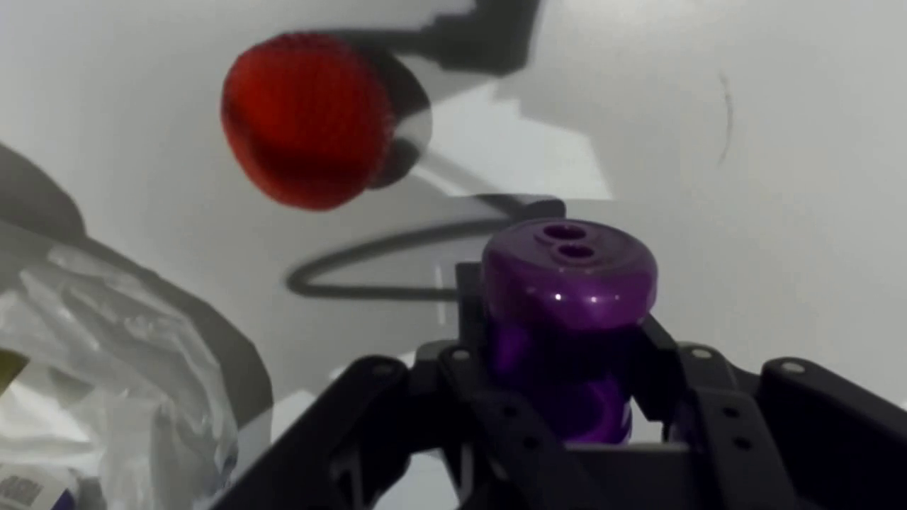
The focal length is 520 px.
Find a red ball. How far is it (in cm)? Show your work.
Pixel: (307, 117)
Edges: (260, 43), (355, 195)
Apparent size = sqrt((355 - 260)^2 + (195 - 43)^2) = 179 px
Physical size: about 4.3 cm
Depth = focal length * physical size / apparent size = 520 * 4.3 / 179 = 12.5 cm
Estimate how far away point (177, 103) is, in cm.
15.6
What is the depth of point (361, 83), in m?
0.129
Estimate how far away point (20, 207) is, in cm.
17.2
